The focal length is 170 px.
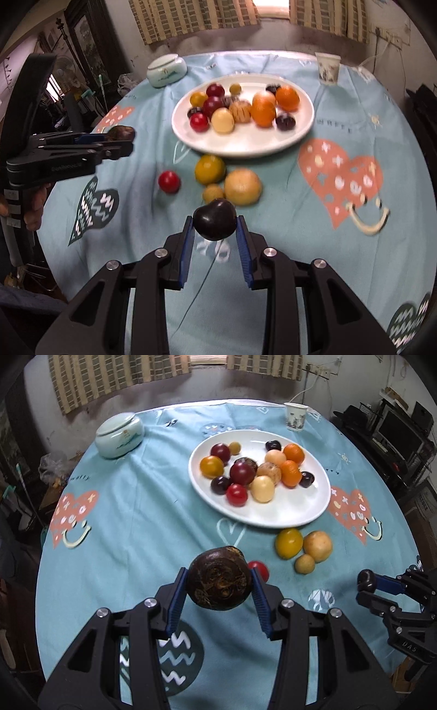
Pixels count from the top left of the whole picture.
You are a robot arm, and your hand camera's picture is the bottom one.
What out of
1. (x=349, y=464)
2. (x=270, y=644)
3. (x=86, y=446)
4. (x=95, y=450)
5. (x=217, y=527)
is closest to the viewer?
(x=270, y=644)

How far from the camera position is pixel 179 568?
210mm

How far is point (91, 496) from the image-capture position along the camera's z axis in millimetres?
268

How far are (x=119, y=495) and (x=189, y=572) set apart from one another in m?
0.248

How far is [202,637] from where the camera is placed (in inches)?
6.54

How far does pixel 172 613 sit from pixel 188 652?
129mm

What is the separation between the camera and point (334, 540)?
230 millimetres

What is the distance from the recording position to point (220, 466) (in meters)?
0.262

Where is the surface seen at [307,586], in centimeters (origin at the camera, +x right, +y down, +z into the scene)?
(12.2, 8.0, 19.8)

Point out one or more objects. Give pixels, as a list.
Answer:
- brown water chestnut (219, 577)

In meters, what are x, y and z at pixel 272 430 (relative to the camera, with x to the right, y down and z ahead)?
(0.149, -0.271, 0.393)

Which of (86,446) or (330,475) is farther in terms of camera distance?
(86,446)

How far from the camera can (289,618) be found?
6.6cm

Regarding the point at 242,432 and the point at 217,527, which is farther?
the point at 242,432

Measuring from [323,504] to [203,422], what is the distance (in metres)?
0.380

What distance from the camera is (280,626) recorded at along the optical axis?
0.065 metres

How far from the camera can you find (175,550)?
22.3 centimetres
